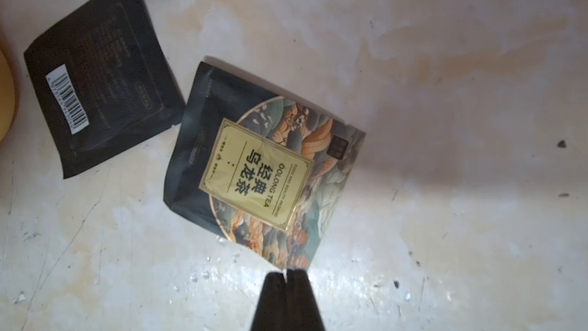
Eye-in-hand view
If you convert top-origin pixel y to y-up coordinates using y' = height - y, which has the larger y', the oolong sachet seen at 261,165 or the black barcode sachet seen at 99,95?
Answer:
The black barcode sachet
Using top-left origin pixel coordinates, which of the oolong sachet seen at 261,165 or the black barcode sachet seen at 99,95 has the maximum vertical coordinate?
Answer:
The oolong sachet
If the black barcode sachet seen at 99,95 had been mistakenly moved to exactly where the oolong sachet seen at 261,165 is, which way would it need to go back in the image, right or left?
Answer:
Left
